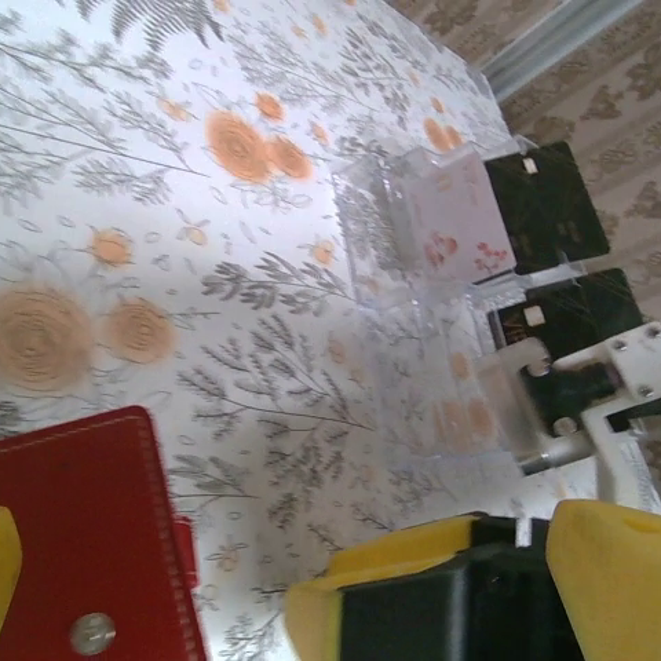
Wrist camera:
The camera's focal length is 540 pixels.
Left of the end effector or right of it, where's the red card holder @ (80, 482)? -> left
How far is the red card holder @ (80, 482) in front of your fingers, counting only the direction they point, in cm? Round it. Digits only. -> 4
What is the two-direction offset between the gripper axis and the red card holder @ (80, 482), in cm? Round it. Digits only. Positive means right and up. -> [-5, -2]
